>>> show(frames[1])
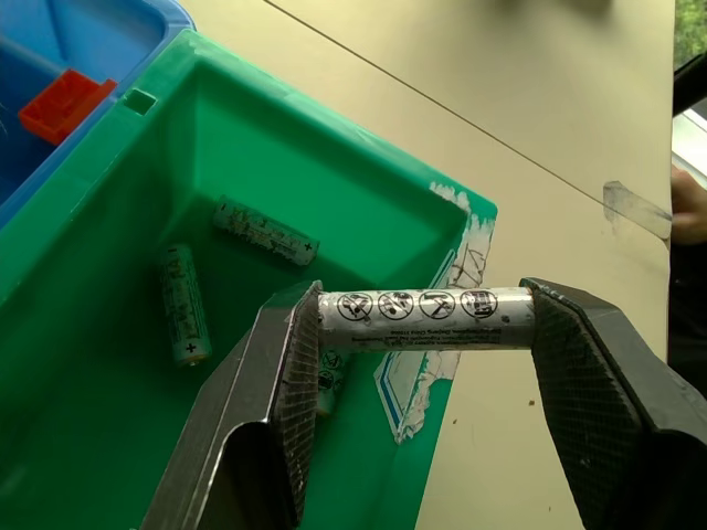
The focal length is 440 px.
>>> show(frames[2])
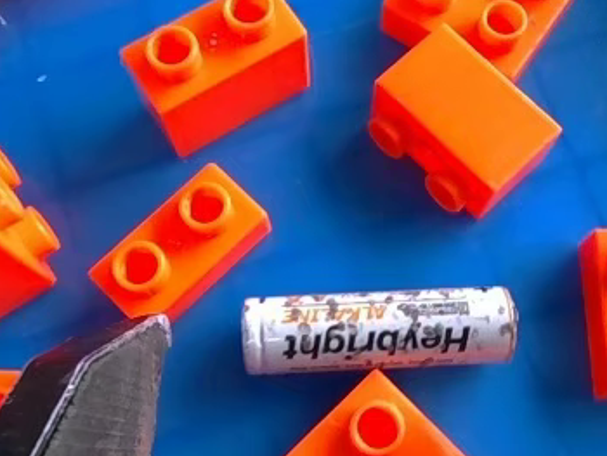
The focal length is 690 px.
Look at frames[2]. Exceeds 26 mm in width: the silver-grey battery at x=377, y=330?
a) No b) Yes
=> a
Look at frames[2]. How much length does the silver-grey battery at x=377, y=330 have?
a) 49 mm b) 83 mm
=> a
